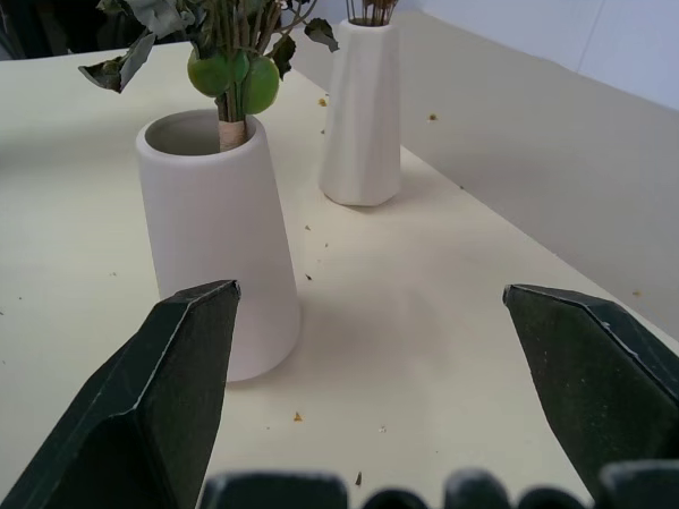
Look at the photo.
Seen from the camera, the spot at column 255, row 70 lies at a depth of 0.188 metres.
Going straight from the spot at column 202, row 124 to the spot at column 409, row 268 covers 0.201 metres.
The distance from the camera to the spot at column 297, row 447 comes out to 0.234 metres.
Looking through the camera, the spot at column 409, row 268 is about 0.359 metres away.
The spot at column 268, row 69 has a depth from the camera of 0.192 metres.
In camera coordinates, the spot at column 202, row 124 has a depth of 0.221 metres.
The distance from the camera to the spot at column 339, row 108 comes out to 0.352 metres.
